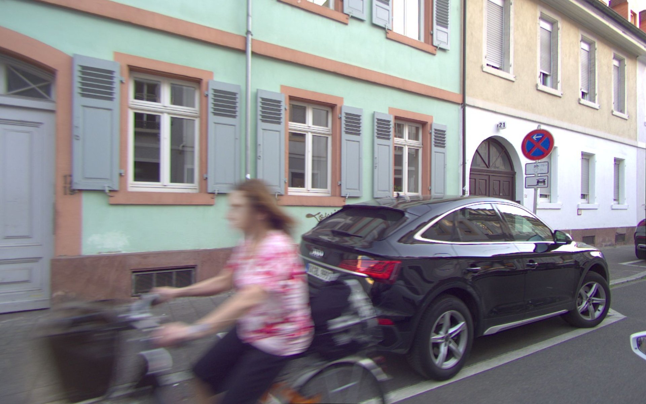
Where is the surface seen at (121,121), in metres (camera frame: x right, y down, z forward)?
(-2.95, -1.16, 4.79)

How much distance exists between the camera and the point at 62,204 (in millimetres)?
4455

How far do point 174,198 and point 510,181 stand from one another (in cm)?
945

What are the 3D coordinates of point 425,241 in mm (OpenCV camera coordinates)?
(914, 324, 3044)

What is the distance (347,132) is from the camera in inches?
263

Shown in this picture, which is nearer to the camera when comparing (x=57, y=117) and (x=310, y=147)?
(x=57, y=117)

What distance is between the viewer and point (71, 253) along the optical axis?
4498 millimetres

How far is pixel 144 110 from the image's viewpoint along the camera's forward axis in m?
5.08

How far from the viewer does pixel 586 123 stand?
12066 mm

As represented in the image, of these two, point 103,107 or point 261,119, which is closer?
point 103,107

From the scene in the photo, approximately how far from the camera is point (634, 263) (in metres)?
8.89

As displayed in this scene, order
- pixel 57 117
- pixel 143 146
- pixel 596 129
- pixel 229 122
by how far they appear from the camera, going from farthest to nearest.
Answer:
pixel 596 129 → pixel 143 146 → pixel 229 122 → pixel 57 117

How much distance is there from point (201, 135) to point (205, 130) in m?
0.12

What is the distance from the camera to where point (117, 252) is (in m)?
4.79

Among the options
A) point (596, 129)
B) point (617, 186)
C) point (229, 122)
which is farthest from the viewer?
point (617, 186)

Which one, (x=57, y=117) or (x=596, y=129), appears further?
(x=596, y=129)

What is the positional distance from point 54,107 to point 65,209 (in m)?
1.32

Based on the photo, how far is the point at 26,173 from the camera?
4460mm

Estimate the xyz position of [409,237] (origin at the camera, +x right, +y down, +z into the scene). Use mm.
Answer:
(740, 280, 2904)

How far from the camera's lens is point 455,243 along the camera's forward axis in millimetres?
3248

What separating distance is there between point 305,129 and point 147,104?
8.91 feet

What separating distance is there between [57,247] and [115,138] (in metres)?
1.60

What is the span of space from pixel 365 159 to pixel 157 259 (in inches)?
169
